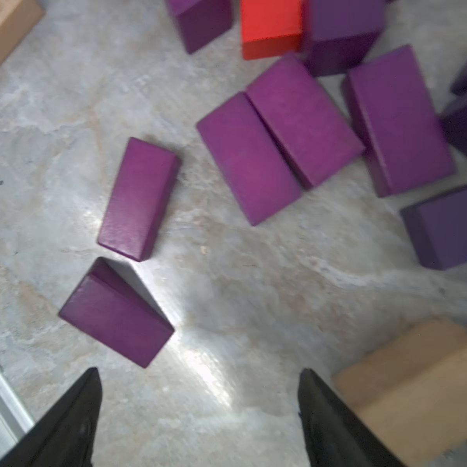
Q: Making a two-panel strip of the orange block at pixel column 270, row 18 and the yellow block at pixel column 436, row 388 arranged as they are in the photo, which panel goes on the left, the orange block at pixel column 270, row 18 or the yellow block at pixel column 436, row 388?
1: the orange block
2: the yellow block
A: 1: the orange block
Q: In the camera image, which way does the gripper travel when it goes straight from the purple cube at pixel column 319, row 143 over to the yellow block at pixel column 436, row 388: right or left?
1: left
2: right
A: 2: right
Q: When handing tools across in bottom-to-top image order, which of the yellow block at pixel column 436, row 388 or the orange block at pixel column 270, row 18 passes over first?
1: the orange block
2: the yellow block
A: 2: the yellow block
